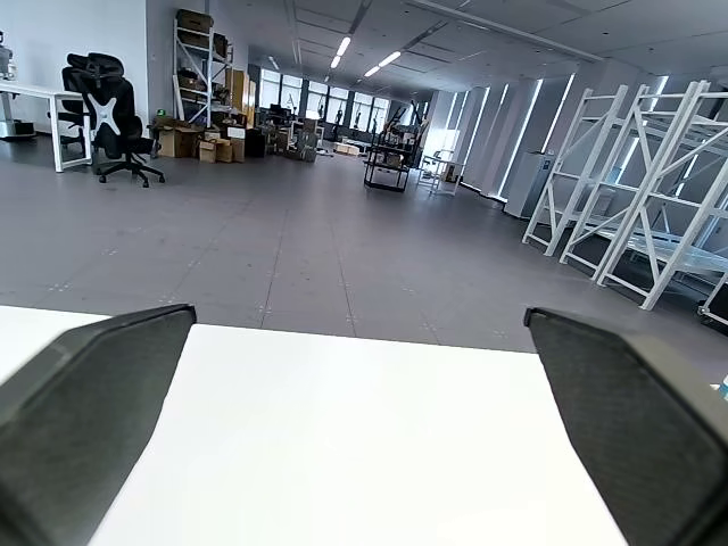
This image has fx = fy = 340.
Along the camera's viewing axis, point [264, 312] is 1701 millimeters out.
Point [105, 337] lies at roughly 64 millimeters from the camera.
From the viewpoint of this photo, point [424, 393] is 399 millimeters away.
Out of point [567, 355] and point [686, 485], closest to the camera is point [686, 485].
From the look of it, point [125, 443] is 70 millimeters from the camera.
The distance of point [686, 485] from point [125, 443] is about 99 millimeters.
Point [650, 347] has a depth from the camera of 63 millimeters.
